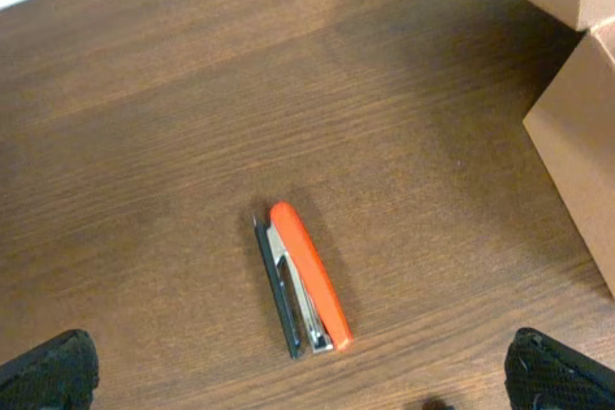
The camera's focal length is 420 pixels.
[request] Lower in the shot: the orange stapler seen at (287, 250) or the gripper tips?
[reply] the gripper tips
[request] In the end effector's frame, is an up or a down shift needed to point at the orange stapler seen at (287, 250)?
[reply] down
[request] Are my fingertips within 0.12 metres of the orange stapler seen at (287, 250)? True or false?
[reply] false
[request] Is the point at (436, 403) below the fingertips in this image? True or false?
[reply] true
